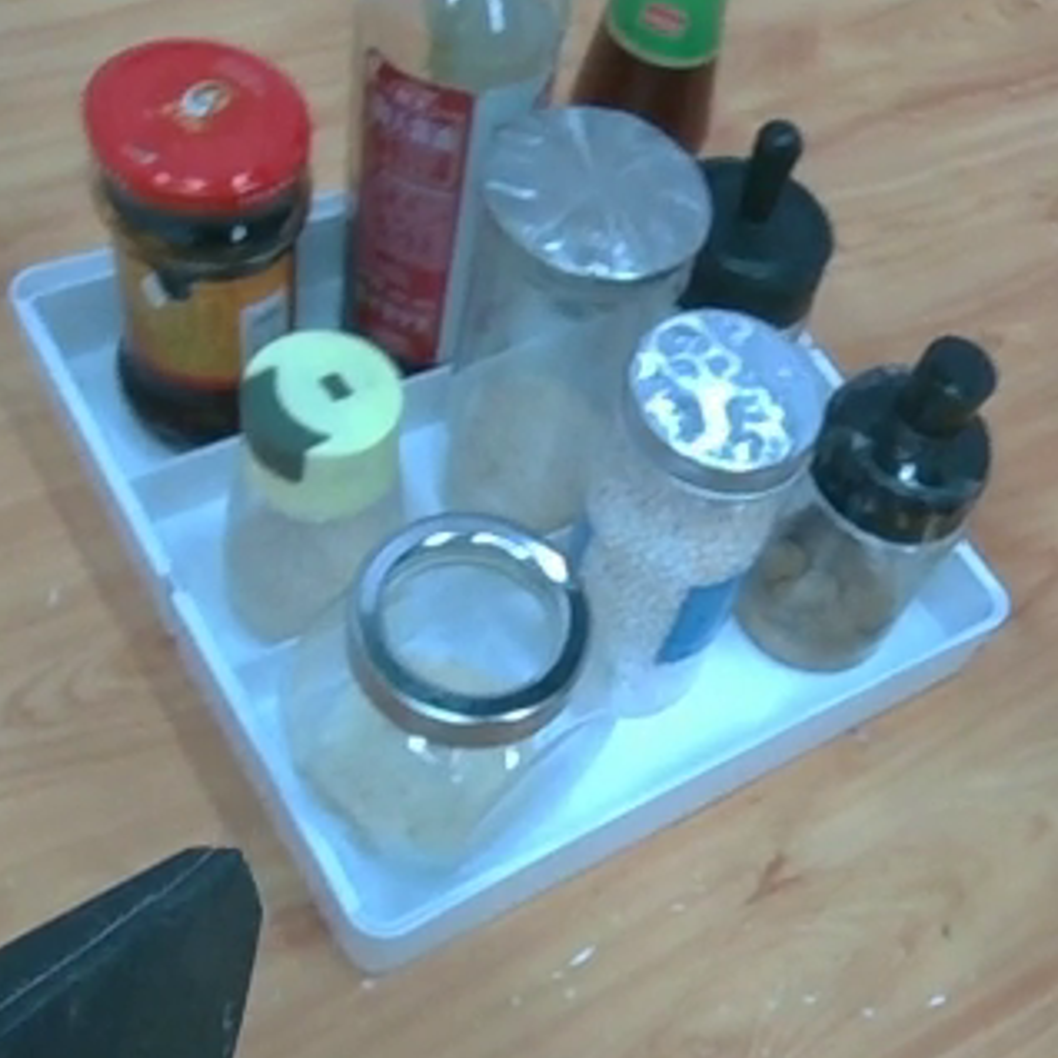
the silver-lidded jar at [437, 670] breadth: 99 millimeters
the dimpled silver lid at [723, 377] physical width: 54 millimeters
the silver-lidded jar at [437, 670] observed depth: 396 millimeters
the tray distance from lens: 535 millimeters
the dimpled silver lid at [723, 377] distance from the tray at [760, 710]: 162 millimeters
